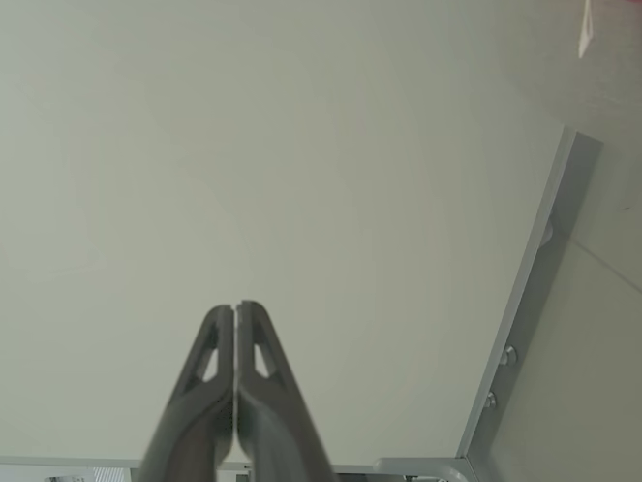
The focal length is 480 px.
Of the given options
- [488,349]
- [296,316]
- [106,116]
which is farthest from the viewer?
[488,349]

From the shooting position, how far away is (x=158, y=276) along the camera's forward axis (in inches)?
28.93

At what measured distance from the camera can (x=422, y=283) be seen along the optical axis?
815mm

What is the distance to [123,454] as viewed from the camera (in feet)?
2.854

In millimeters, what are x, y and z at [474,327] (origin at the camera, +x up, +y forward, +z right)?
(-151, 867, 261)

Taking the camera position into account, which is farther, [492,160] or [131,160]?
[492,160]

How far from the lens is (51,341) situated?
750 mm

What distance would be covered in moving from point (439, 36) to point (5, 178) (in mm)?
636

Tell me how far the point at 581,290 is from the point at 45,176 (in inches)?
32.76

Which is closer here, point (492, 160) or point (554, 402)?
point (492, 160)

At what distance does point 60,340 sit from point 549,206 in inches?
32.45

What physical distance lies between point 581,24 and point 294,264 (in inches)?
21.32

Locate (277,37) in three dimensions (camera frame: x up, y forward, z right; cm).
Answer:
(26.5, 63.5, -5.9)

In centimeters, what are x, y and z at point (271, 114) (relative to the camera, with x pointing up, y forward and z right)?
(17.5, 67.1, -7.0)

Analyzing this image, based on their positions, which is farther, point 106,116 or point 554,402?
point 554,402

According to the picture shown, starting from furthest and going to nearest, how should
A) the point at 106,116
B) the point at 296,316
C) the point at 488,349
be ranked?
the point at 488,349 → the point at 296,316 → the point at 106,116

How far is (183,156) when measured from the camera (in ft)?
2.202

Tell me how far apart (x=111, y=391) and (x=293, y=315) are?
369 mm

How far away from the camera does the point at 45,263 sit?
0.694 m

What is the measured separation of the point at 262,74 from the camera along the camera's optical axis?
64.9 cm

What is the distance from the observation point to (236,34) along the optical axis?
625 mm

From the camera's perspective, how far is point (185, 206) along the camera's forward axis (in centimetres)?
69.8

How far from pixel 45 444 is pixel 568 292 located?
0.986m
